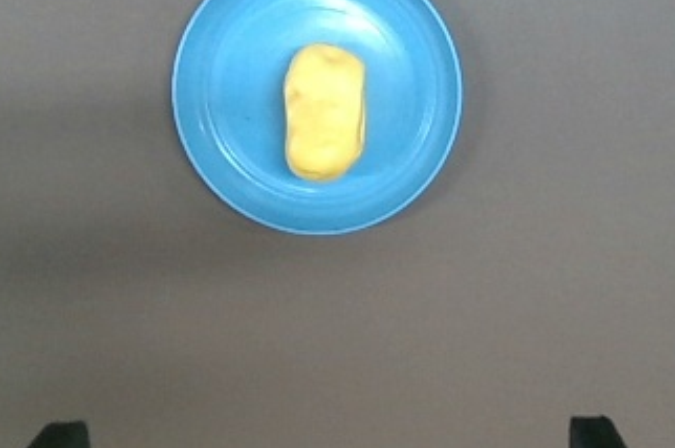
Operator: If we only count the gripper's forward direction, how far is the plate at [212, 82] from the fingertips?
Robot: 40.7 centimeters
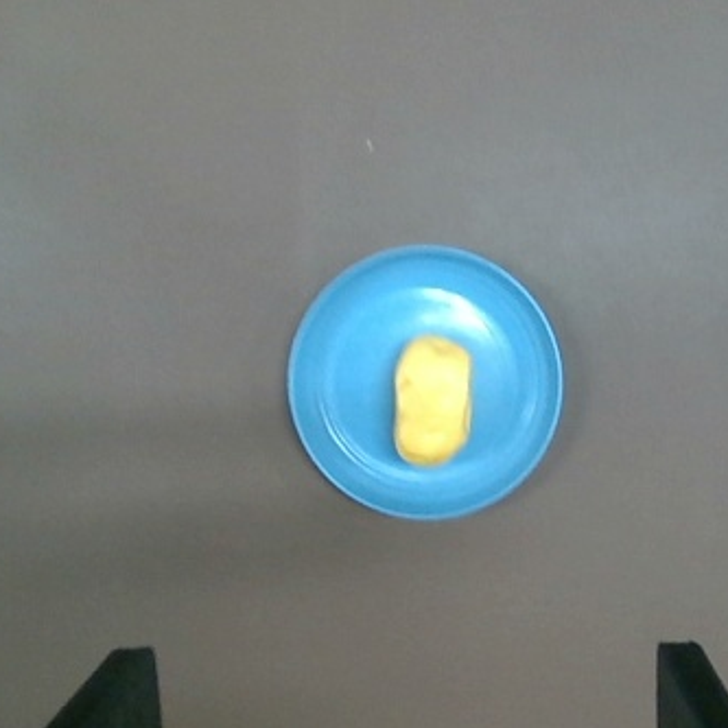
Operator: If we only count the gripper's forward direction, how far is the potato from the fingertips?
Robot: 41.7 centimeters
